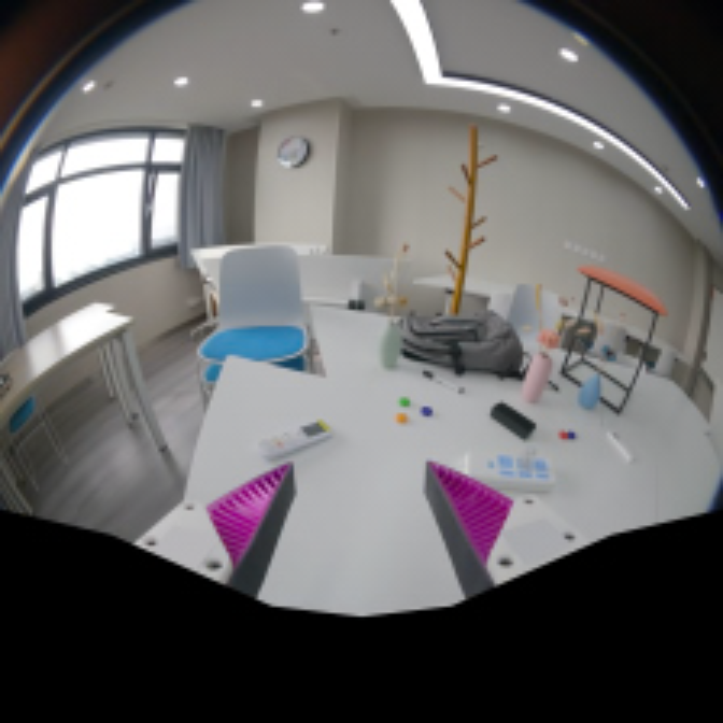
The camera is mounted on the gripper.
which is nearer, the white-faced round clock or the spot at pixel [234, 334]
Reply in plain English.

It's the spot at pixel [234, 334].

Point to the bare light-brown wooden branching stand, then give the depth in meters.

[469, 214], 1.2m

